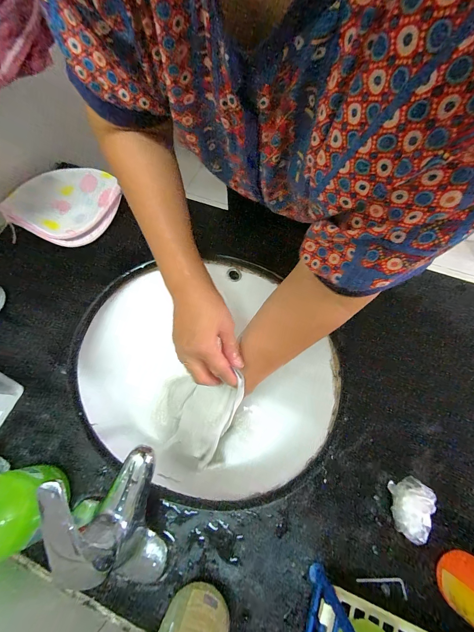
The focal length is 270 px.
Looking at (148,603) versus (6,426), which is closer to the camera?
(148,603)

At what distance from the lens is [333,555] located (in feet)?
1.059

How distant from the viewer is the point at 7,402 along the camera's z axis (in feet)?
1.288

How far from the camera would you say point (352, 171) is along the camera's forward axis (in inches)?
6.94

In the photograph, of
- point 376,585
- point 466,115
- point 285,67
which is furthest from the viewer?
point 376,585

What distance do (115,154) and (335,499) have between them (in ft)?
1.650

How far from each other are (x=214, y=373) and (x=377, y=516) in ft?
0.888

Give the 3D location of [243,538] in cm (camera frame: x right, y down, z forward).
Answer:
(0.7, 27.3, 33.6)

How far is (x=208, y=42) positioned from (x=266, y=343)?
27.7 cm

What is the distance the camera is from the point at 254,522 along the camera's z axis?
13.46 inches

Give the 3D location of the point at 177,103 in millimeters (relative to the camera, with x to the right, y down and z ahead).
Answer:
(-55, -196, 253)

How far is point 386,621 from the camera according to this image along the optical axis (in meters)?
0.281

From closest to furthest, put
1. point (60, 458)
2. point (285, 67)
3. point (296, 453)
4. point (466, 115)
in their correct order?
point (466, 115) → point (285, 67) → point (60, 458) → point (296, 453)

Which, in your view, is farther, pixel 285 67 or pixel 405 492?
pixel 405 492

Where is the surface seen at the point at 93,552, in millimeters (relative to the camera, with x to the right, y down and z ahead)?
(-132, 217, 250)

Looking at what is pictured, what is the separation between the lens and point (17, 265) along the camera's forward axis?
505mm

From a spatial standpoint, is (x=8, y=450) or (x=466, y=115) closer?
(x=466, y=115)

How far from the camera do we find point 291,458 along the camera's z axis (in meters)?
0.450

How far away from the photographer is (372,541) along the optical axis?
0.327 m

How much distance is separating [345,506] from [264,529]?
4.17 inches

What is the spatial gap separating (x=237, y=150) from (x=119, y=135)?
0.459ft

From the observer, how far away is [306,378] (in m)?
0.488

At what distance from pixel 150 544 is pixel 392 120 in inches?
17.59
